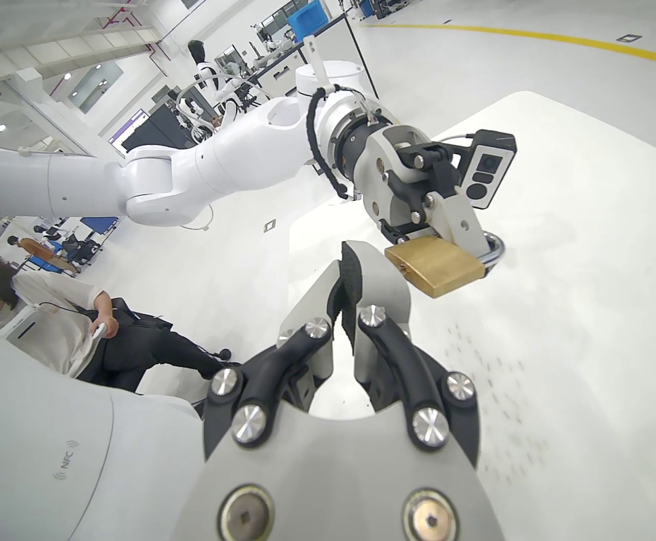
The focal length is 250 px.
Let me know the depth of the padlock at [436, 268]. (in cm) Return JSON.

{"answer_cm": 12.4}

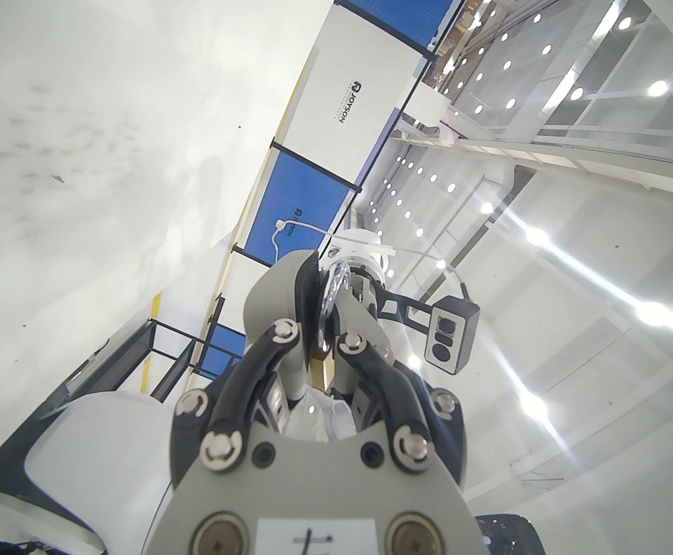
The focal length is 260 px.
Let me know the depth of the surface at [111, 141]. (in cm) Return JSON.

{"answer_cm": 16.5}

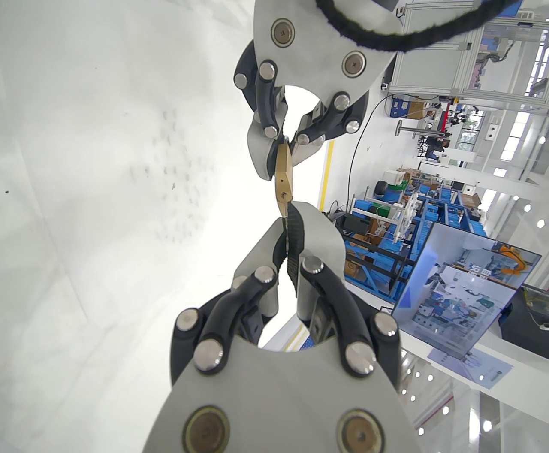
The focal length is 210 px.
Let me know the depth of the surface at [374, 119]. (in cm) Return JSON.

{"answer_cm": 282.0}

